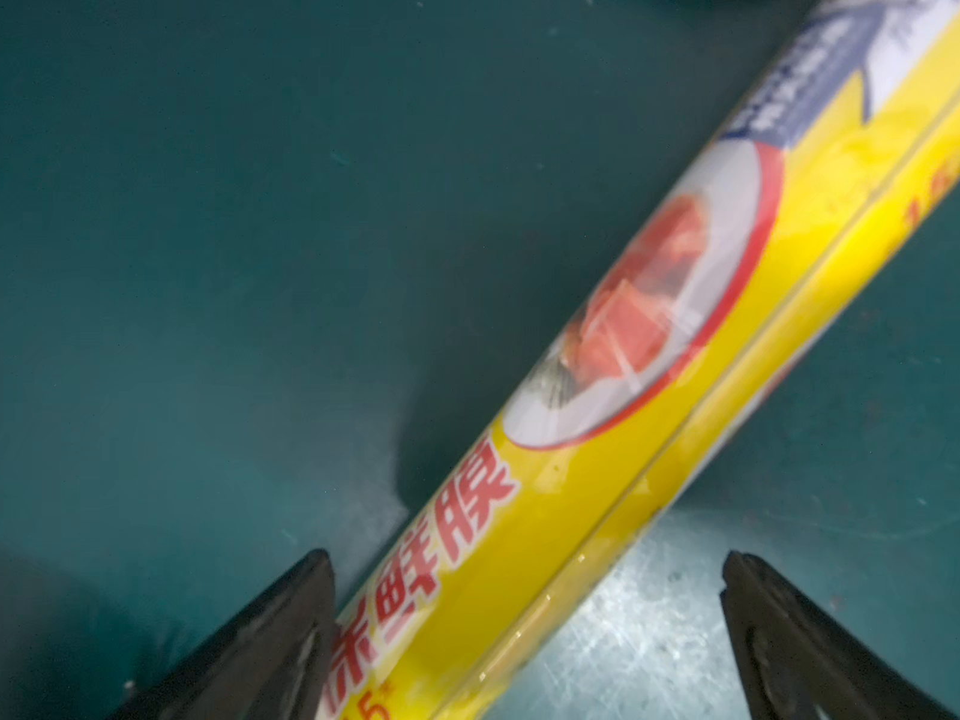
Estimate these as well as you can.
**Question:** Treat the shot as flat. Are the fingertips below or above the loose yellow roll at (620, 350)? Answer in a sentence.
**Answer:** In the shot, the fingertips are below the loose yellow roll at (620, 350).

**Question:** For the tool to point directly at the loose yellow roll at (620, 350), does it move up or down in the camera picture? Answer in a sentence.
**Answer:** Judging by the wrist camera, the tool tip reaches alignment with the loose yellow roll at (620, 350) by moving up.

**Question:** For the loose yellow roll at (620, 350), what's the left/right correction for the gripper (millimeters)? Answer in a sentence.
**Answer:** The lateral shift required before the jaws line up with the loose yellow roll at (620, 350) is 15 mm right.

